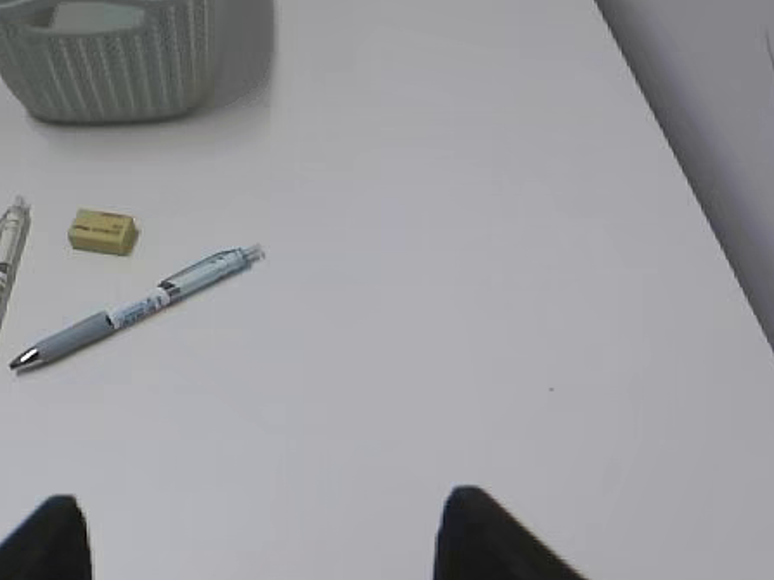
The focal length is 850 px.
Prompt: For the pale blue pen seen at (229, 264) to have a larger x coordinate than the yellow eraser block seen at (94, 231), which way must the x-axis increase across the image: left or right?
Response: right

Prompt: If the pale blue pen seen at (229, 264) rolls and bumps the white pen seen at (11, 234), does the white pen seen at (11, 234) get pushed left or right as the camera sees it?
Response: left

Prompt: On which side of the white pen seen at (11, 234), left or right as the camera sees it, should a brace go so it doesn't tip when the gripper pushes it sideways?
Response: left

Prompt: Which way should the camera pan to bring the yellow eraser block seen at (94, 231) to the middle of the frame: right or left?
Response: left

